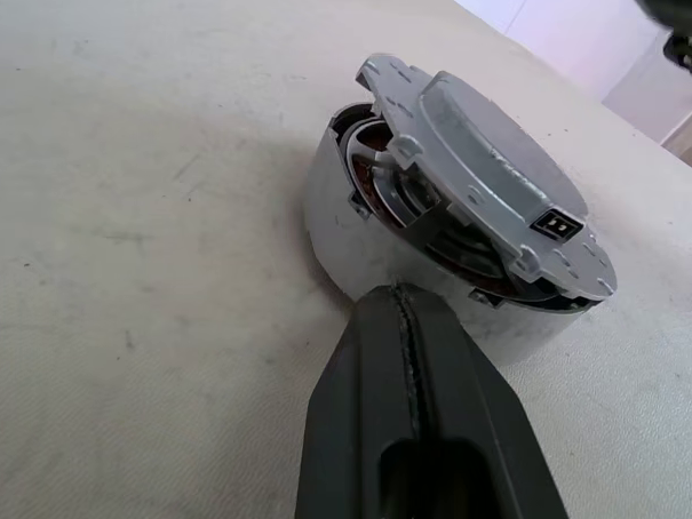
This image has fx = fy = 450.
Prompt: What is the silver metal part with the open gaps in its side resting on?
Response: A pale off-white surface

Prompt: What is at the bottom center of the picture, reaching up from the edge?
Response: It is the black gripper, with its jaws pointing into the scene.

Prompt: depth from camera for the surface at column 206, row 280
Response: ~111 millimetres

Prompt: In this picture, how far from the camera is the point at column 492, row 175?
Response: ~103 millimetres

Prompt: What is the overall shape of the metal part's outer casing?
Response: A short, wide cylinder

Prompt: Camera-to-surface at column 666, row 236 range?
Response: ~267 millimetres

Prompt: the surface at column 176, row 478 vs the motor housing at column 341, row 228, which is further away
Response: the motor housing at column 341, row 228

